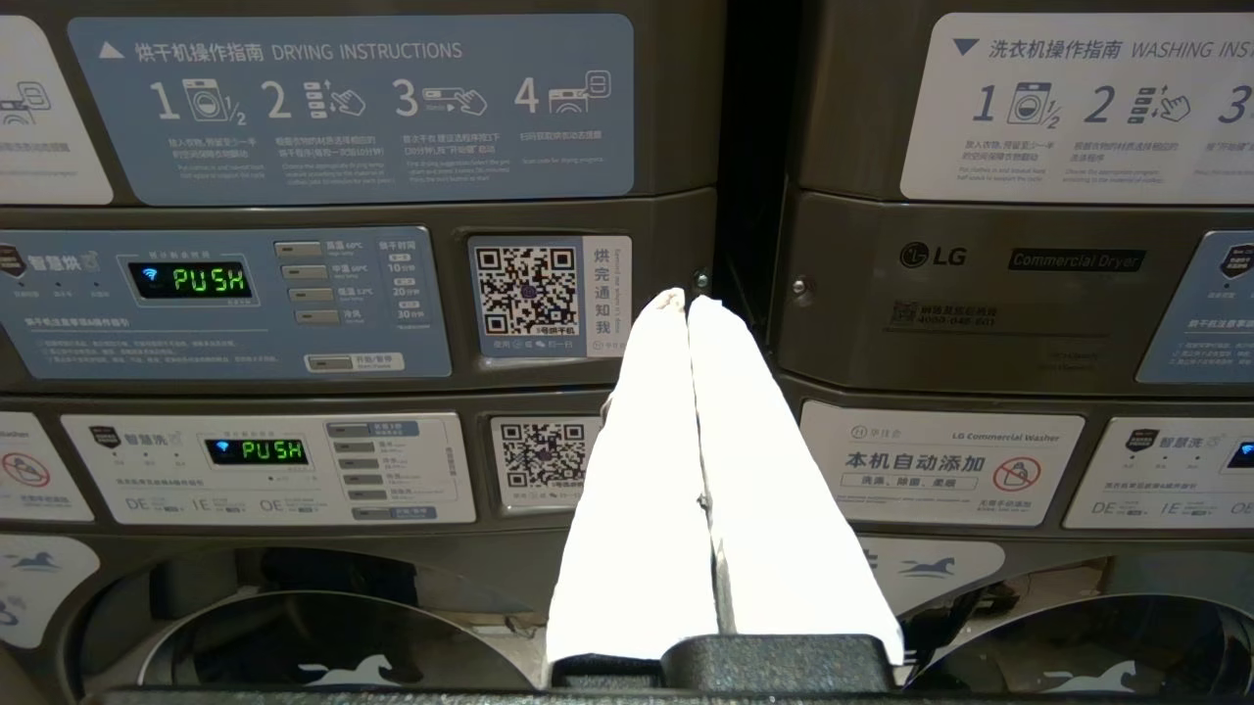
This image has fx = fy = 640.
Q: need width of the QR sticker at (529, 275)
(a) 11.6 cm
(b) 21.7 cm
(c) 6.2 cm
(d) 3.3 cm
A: (c) 6.2 cm
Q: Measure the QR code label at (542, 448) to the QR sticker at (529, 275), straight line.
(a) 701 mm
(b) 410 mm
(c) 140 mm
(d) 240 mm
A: (c) 140 mm
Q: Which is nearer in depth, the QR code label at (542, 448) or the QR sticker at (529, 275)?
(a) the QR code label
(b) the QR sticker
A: (b) the QR sticker
